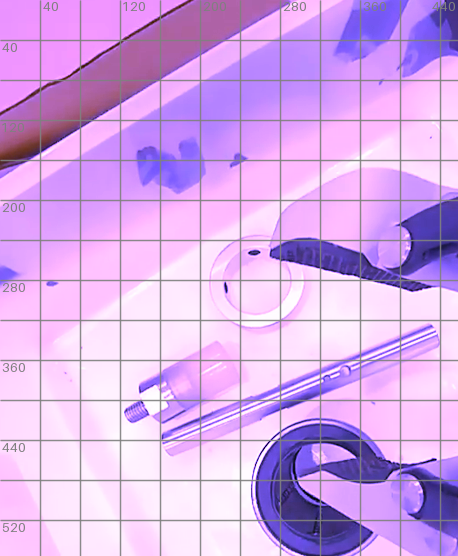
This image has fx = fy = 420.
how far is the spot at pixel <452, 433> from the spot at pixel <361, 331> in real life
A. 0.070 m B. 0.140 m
A.
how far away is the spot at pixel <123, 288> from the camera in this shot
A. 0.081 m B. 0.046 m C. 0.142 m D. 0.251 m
D.
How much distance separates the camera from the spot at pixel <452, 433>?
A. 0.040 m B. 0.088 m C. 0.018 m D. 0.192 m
D.
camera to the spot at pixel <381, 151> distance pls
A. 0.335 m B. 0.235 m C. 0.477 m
B.
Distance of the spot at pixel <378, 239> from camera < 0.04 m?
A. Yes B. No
B.
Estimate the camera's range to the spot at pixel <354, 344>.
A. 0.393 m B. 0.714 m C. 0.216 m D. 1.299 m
C.
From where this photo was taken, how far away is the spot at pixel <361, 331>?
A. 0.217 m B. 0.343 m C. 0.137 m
A.
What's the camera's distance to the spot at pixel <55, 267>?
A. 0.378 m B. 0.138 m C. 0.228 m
C.
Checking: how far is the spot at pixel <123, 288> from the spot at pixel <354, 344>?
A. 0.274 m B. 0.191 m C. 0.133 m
C.
